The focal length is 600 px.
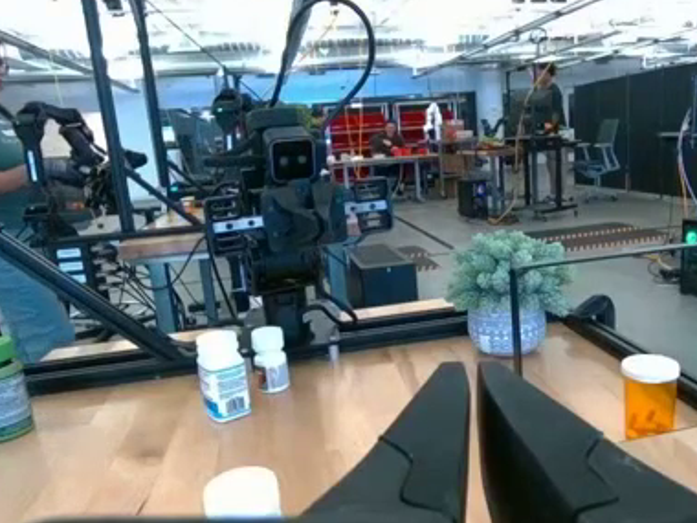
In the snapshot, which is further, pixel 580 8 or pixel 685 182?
pixel 580 8

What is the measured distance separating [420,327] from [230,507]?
499 millimetres

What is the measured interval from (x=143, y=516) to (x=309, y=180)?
0.34 meters

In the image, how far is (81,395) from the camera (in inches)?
28.73

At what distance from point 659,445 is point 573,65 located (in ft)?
18.34

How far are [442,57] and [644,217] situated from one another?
2223mm

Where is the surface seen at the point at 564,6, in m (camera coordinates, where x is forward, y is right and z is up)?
(5.055, 1.879, 2.219)

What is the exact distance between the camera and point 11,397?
62.9 centimetres

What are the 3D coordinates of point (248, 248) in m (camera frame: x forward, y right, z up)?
(0.703, -0.111, 0.014)

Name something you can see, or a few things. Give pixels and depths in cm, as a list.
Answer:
- table (98, 457): 56.7 cm

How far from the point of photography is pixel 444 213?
544.2 centimetres

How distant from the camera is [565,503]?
2.43 inches

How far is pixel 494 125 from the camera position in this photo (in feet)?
17.63

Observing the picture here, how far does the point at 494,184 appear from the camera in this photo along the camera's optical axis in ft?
17.43

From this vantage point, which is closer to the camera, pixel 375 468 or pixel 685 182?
pixel 375 468

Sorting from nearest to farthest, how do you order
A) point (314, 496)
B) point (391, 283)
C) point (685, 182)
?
point (314, 496) → point (391, 283) → point (685, 182)

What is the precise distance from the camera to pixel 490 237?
688 mm

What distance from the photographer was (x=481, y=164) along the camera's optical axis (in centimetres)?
535.7
